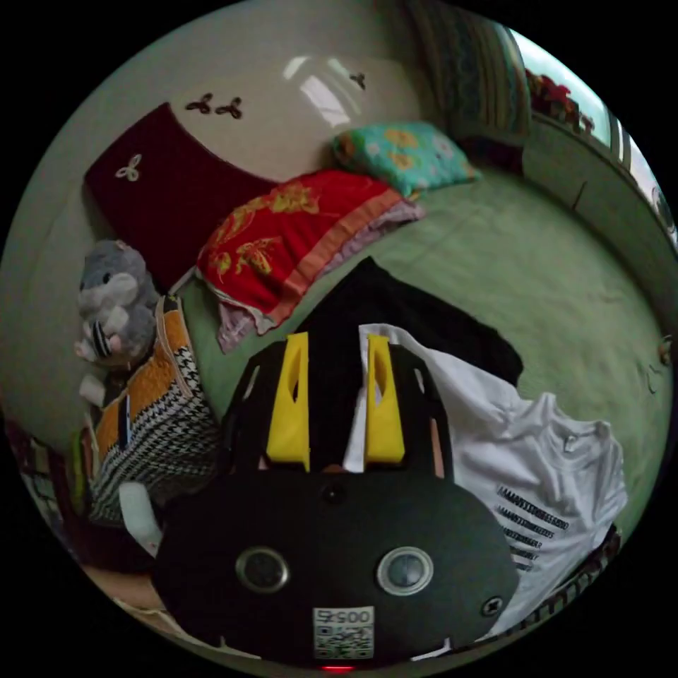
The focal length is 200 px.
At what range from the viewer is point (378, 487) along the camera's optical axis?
0.046 m

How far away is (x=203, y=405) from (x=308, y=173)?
2.897ft

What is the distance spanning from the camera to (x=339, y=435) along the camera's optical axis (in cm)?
24.1

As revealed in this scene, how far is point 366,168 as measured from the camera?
1.713 feet

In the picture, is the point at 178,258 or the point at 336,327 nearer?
the point at 336,327

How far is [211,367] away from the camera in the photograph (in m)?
0.442

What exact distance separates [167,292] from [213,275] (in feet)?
1.156

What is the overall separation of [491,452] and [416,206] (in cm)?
67.6

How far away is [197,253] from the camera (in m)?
0.562

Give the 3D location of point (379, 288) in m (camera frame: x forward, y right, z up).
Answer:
(0.276, 0.062, 0.080)

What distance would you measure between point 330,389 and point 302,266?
34.2cm

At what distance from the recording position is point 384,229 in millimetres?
510

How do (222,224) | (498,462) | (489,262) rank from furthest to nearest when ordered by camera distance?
(222,224) > (489,262) > (498,462)

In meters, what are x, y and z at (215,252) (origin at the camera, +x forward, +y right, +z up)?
(0.446, -0.332, 0.248)

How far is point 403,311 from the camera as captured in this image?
0.855 feet

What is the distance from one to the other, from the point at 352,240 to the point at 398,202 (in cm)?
20.8

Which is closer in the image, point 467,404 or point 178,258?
point 467,404

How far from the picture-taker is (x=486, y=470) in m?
0.216

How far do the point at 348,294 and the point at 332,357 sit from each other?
0.313 ft

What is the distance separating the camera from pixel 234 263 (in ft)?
1.427

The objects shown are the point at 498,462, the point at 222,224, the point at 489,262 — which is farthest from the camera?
the point at 222,224

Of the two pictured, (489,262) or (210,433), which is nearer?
(489,262)

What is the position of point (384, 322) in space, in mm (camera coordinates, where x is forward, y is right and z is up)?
(263, 65, 29)
